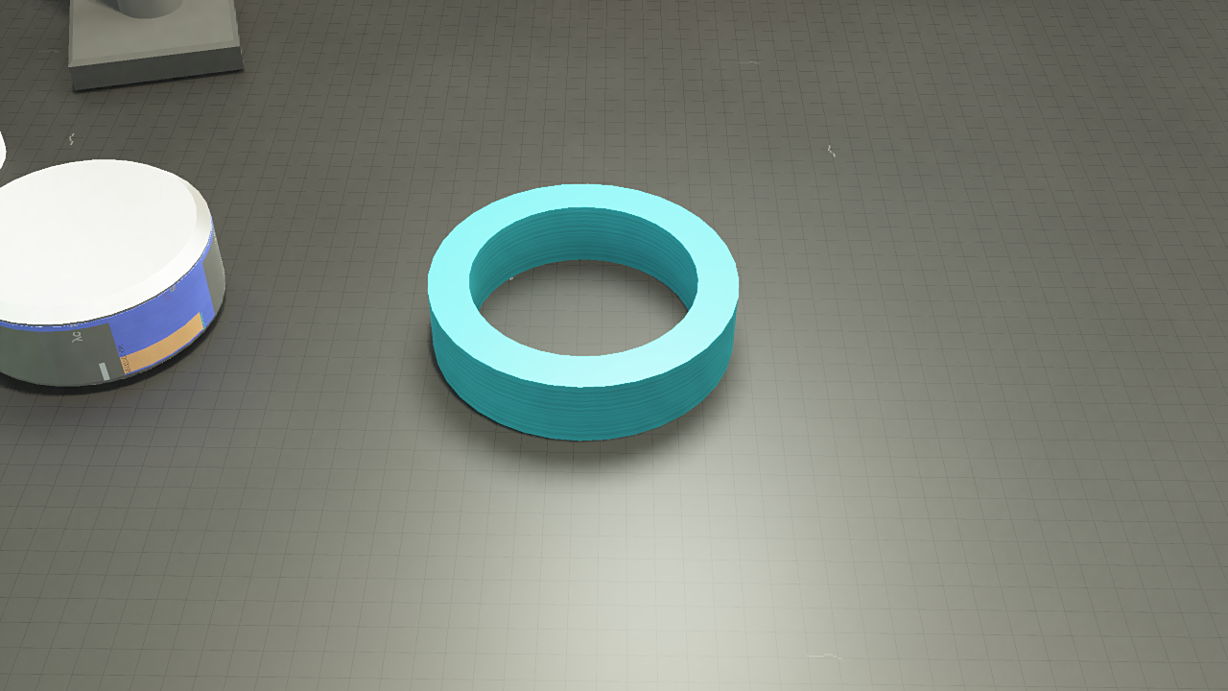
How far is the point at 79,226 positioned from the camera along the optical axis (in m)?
0.452

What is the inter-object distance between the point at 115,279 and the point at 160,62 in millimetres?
172

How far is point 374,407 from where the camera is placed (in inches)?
17.42

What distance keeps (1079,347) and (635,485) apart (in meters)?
0.165

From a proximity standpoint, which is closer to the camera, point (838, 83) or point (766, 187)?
point (766, 187)

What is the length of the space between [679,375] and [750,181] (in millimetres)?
133

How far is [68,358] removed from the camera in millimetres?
433

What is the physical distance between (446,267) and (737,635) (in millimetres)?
159

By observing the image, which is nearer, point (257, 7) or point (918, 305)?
point (918, 305)

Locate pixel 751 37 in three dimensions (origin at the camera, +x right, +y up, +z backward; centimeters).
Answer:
(6.1, 13.7, -61.3)

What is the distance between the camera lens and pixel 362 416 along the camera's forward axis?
0.440 metres

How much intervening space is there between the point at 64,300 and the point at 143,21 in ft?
0.673

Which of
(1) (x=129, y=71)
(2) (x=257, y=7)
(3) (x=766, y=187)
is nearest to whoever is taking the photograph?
(3) (x=766, y=187)

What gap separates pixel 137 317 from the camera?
1.421 feet

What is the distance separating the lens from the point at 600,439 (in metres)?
0.433

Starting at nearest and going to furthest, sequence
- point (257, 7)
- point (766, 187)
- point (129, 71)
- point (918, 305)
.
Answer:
point (918, 305) → point (766, 187) → point (129, 71) → point (257, 7)

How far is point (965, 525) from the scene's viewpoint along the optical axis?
411mm

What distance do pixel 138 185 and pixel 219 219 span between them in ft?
0.153

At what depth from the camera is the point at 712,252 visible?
0.464 m

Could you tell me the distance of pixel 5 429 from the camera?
0.433 m

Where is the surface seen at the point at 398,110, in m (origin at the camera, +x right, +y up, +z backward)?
(-0.089, 0.097, -0.566)

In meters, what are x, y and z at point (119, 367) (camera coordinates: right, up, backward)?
(-0.159, -0.007, -0.441)

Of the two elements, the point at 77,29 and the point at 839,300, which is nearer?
the point at 839,300
